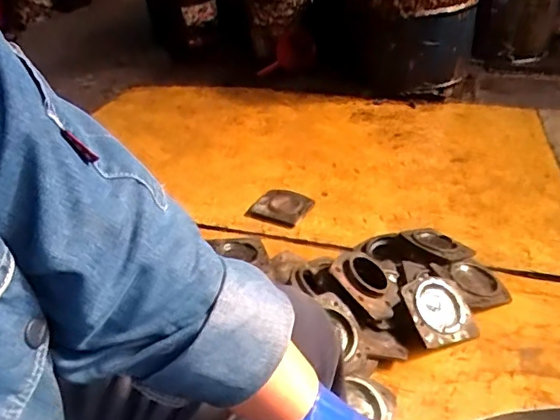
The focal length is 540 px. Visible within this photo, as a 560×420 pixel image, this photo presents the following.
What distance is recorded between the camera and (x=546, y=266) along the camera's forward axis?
4.482 ft

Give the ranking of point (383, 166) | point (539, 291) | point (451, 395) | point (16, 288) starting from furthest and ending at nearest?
point (383, 166)
point (539, 291)
point (451, 395)
point (16, 288)

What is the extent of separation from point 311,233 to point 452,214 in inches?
17.53

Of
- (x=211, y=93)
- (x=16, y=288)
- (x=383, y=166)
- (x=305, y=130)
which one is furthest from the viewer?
(x=211, y=93)

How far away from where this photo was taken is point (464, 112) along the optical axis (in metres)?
2.55

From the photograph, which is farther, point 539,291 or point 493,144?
point 493,144

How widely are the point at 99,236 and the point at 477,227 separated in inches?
56.35

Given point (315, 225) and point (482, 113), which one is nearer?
point (315, 225)

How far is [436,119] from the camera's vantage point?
2411 mm

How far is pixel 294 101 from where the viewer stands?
2663 millimetres

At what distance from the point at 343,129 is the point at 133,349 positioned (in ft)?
6.55

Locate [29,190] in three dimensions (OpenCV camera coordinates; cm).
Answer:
(-12.2, -0.9, 26.1)

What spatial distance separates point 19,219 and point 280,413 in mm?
237

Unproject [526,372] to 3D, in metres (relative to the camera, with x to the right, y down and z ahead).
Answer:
(0.506, 0.333, 1.102)

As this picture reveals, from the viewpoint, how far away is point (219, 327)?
13.75 inches

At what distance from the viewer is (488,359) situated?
1128 mm

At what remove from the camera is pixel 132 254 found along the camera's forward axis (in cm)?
31.2

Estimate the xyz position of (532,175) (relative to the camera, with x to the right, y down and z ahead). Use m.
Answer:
(0.881, -0.119, 1.867)

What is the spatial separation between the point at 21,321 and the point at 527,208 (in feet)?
5.33

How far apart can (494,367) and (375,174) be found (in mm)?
854

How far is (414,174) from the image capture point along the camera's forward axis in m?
1.84

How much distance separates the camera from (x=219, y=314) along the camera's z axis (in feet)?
1.15

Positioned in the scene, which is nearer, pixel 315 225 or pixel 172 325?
pixel 172 325
